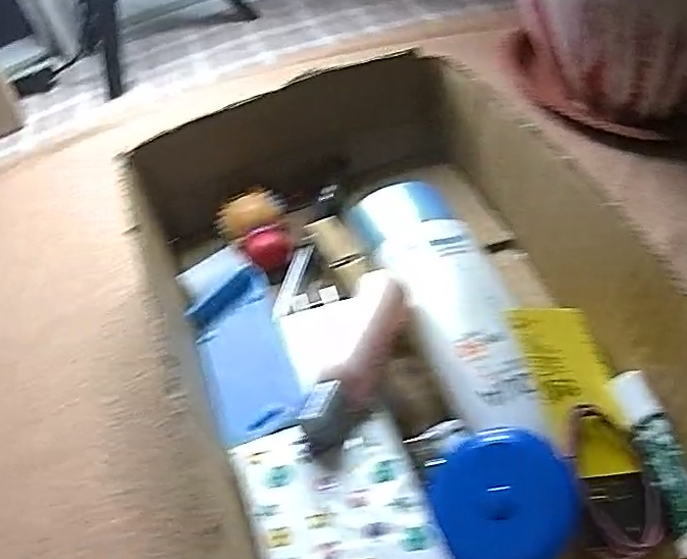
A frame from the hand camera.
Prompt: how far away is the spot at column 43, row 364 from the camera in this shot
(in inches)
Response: Around 11.3 in

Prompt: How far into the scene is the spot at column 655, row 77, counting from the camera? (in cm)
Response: Around 30.8 cm

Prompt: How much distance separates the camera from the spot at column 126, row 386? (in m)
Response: Around 0.272 m

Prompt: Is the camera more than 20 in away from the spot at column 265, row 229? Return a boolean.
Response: False

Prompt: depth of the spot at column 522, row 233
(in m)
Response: Around 0.290 m

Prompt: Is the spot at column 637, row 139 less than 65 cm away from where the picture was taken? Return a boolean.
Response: True

